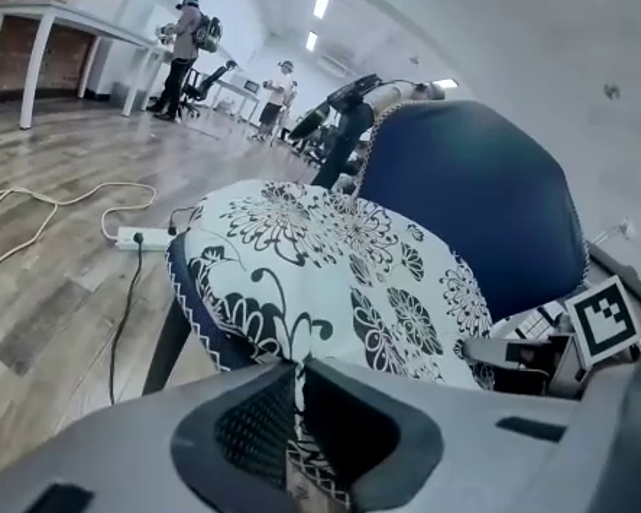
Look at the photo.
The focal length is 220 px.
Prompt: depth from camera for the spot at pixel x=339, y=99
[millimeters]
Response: The depth is 1346 mm.

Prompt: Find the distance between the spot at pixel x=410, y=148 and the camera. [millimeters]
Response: The spot at pixel x=410, y=148 sits about 369 mm away.

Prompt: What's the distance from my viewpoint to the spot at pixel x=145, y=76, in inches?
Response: Roughly 63.7 in.

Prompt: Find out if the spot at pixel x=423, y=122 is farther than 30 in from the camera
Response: no

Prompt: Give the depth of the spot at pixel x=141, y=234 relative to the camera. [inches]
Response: Roughly 22.8 in from the viewpoint.

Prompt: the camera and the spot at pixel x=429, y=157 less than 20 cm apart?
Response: no

